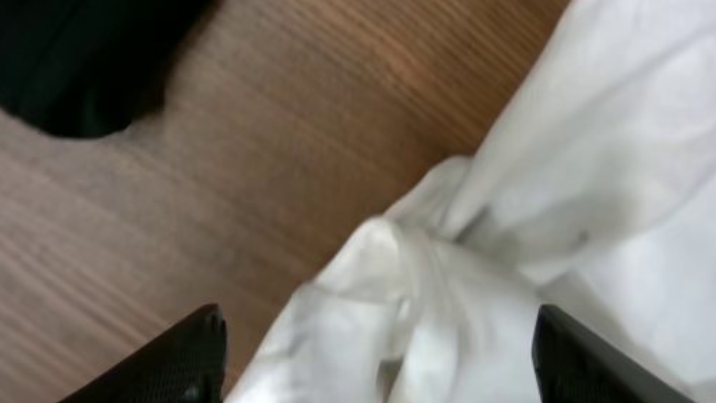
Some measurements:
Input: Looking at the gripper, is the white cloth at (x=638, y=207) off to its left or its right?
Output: Right.
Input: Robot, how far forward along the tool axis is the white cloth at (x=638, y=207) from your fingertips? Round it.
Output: About 3in.
